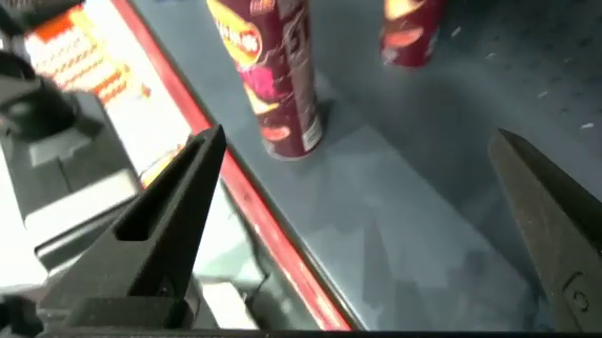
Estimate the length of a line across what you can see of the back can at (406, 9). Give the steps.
Real size ≈ 6.4 cm
Opposite edges: (383, 7), (442, 14)
Size in the image = sqrt((442 - 383)^2 + (14 - 7)^2) = 59 px
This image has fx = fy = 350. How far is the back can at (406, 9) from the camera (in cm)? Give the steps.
Distance = focal length * real size / size in the image = 350 * 6.4 / 59 = 38.0 cm
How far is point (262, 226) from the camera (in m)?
0.35
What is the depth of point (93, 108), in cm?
58.4
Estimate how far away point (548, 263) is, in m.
0.09
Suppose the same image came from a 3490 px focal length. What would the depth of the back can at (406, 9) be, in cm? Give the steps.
Distance = focal length * real size / size in the image = 3490 * 6.4 / 59 = 378.6 cm
